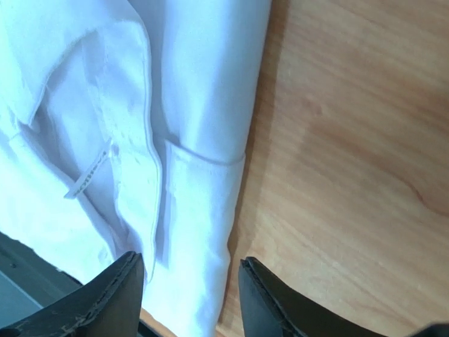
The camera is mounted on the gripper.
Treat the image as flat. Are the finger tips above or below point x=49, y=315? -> above
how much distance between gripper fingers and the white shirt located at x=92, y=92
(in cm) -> 10.3 cm
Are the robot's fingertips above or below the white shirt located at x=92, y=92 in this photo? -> below
